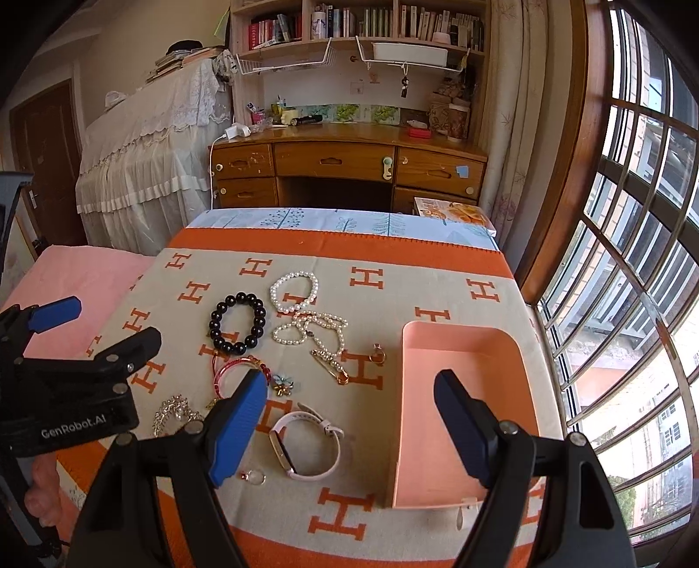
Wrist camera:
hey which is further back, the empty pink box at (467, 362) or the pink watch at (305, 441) The more distant is the empty pink box.
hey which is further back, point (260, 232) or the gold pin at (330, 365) The more distant is point (260, 232).
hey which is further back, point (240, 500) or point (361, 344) The more distant is point (361, 344).
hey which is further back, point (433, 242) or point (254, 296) The more distant is point (433, 242).
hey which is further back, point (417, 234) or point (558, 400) The more distant is point (558, 400).
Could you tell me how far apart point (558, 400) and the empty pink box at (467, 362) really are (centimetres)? Just about 58.3 centimeters.
